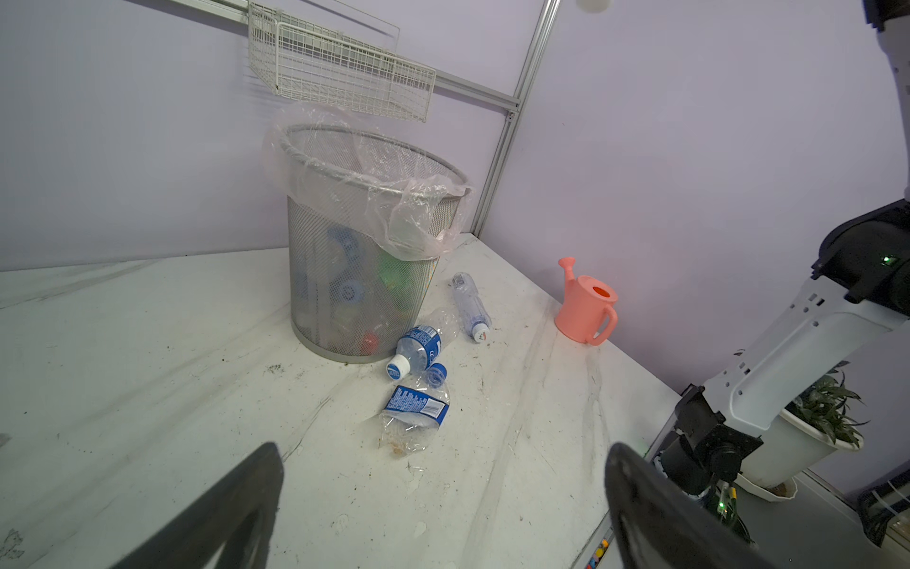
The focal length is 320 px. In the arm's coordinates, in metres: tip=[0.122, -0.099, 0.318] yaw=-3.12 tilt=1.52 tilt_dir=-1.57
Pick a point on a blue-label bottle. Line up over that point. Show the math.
Blue-label bottle: pixel (418, 344)
Going straight down, the gripper lands: below the image
Gap right in the image ≈ 0.029 m
Gap up in the image ≈ 0.331 m
Image right, in the arm's axes = (cos(yaw), sin(yaw)) = (cos(-3.12), sin(-3.12)) = (-1.000, -0.022)
Image up, in the arm's axes = (-sin(yaw), cos(yaw)) = (0.022, -1.000)
Move = gap right * image right + gap up * image up = 0.029 * (-1.000, -0.022) + 0.331 * (0.022, -1.000) = (-0.022, -0.332) m
Goal = tip + move = (0.122, -0.099) + (-0.022, -0.332) = (0.100, -0.431) m
Distance to move = sqrt((-0.022)^2 + (-0.332)^2) = 0.333 m
Lined up already (within 0.02 m)? 0.333 >= 0.02, so no
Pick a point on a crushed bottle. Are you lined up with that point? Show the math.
Crushed bottle: pixel (415, 408)
Going straight down, the gripper lands: below the image
Gap right in the image ≈ 0.039 m
Gap up in the image ≈ 0.245 m
Image right, in the arm's axes = (cos(yaw), sin(yaw)) = (cos(-3.12), sin(-3.12)) = (-1.000, -0.022)
Image up, in the arm's axes = (-sin(yaw), cos(yaw)) = (0.022, -1.000)
Move = gap right * image right + gap up * image up = 0.039 * (-1.000, -0.022) + 0.245 * (0.022, -1.000) = (-0.034, -0.246) m
Goal = tip + move = (0.122, -0.099) + (-0.034, -0.246) = (0.088, -0.345) m
Distance to move = sqrt((-0.034)^2 + (-0.246)^2) = 0.248 m
Lined up (within 0.02 m)? 0.248 >= 0.02, so no
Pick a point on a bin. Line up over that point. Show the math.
Bin: pixel (354, 276)
Going straight down, the gripper lands: below the image
Gap right in the image ≈ -0.080 m
Gap up in the image ≈ 0.315 m
Image right, in the arm's axes = (cos(yaw), sin(yaw)) = (cos(-3.12), sin(-3.12)) = (-1.000, -0.022)
Image up, in the arm's axes = (-sin(yaw), cos(yaw)) = (0.022, -1.000)
Move = gap right * image right + gap up * image up = -0.080 * (-1.000, -0.022) + 0.315 * (0.022, -1.000) = (0.087, -0.313) m
Goal = tip + move = (0.122, -0.099) + (0.087, -0.313) = (0.209, -0.412) m
Distance to move = sqrt(0.087^2 + (-0.313)^2) = 0.325 m
Lined up already (within 0.02 m)? 0.325 >= 0.02, so no
